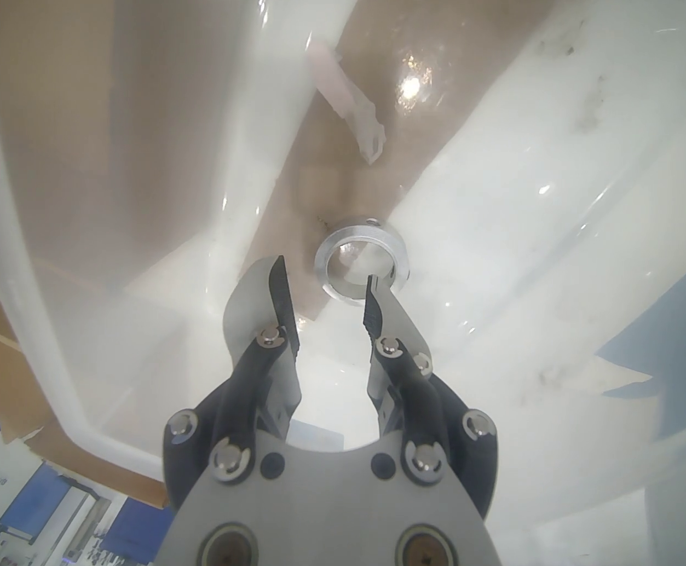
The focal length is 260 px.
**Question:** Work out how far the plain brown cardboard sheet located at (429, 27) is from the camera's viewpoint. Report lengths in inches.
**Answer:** Around 3.7 in.

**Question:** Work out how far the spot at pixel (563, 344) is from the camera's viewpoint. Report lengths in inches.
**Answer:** Around 6.5 in.

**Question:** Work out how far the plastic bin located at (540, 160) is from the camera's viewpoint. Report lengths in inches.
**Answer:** Around 4.6 in.

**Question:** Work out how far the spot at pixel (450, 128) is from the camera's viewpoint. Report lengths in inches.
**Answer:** Around 4.5 in.

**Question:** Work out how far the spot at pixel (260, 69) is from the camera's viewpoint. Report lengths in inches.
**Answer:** Around 4.2 in.

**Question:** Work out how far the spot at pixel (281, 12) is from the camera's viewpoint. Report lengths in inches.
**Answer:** Around 3.8 in.

